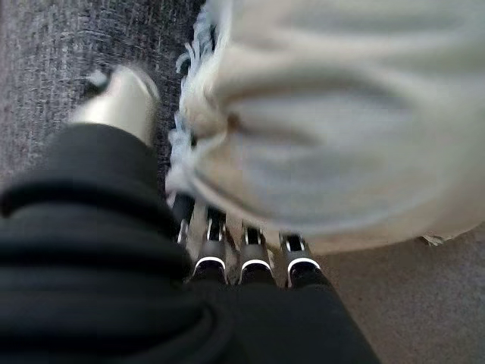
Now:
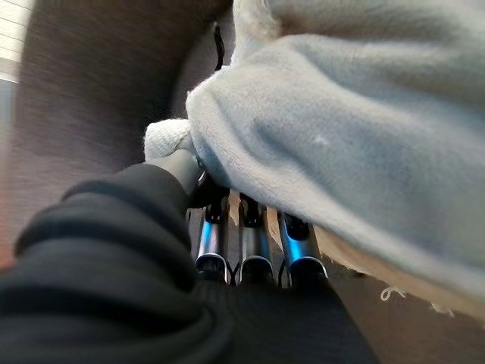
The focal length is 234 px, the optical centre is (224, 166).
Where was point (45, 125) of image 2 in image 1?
out of view
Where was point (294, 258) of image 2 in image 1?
moved
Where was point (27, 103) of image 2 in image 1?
out of view
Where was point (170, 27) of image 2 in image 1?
out of view
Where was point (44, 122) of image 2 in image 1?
out of view
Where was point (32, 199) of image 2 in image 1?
out of view
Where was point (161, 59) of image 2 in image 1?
out of view
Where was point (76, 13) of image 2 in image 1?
out of view
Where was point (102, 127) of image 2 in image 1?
out of view
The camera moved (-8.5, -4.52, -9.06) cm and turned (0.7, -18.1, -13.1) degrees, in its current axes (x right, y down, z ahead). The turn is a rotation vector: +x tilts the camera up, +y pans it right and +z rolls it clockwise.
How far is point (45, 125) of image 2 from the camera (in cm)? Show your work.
In image 1: out of view, so can't triangulate
Depth ~ 65.0 cm
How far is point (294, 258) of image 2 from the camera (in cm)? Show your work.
In image 1: it moved, so can't triangulate
Depth ~ 9.6 cm
